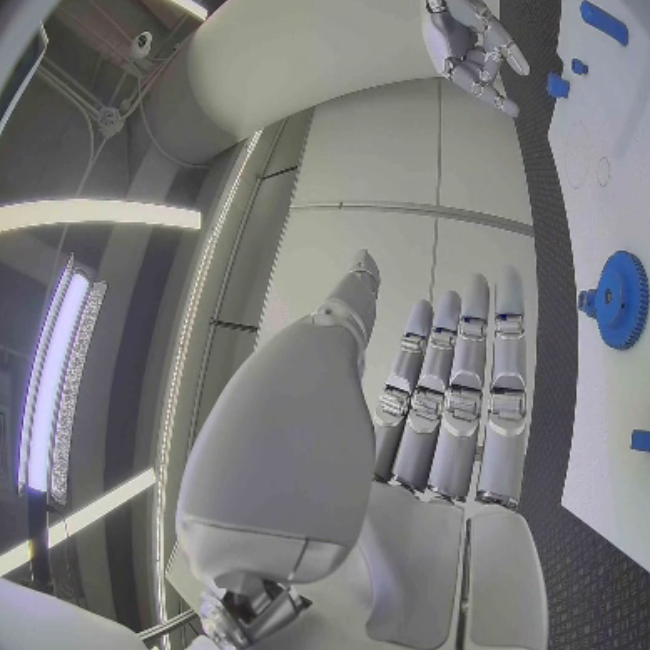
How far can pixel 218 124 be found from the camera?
1390 millimetres

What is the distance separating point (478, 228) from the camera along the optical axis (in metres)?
0.798

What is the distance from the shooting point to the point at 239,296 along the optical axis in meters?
1.679

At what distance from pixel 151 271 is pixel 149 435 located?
95.1cm

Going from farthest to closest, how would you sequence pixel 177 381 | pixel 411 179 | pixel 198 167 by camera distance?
pixel 198 167 > pixel 177 381 > pixel 411 179

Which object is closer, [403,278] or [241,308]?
[403,278]

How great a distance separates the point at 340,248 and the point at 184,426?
1.489 meters

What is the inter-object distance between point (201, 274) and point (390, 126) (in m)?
1.462

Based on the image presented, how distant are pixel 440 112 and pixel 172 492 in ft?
8.693

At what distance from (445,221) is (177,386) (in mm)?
1778

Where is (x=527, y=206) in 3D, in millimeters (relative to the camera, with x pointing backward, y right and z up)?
(-698, 859, 442)

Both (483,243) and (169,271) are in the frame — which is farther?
(169,271)

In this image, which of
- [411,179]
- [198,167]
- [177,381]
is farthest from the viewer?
[198,167]

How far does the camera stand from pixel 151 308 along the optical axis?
145.4cm

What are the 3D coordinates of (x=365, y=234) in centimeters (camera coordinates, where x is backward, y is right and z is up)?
(-103.6, 18.4, 34.4)

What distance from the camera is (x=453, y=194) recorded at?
86.7 centimetres

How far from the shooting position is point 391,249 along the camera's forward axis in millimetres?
960

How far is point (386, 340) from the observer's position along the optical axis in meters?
0.888

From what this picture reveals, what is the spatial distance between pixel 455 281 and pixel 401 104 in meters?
0.978

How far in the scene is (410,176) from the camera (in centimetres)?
98.3

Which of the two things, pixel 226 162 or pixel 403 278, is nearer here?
pixel 403 278

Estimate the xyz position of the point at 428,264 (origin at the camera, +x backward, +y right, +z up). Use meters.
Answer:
(-0.870, 0.424, 0.207)

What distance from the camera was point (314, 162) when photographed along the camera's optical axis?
1.285 meters
